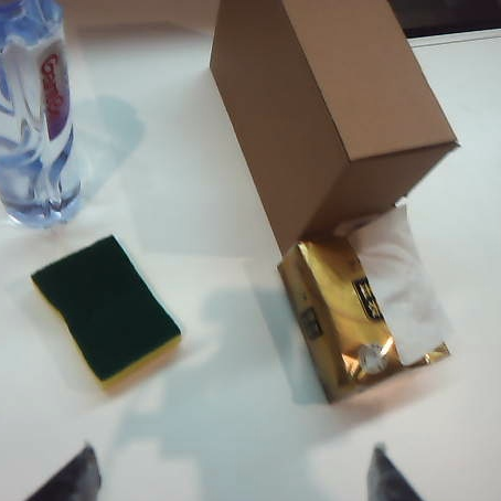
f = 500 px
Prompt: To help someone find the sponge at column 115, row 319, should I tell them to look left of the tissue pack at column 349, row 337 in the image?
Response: yes

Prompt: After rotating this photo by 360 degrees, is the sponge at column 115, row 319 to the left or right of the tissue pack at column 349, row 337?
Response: left

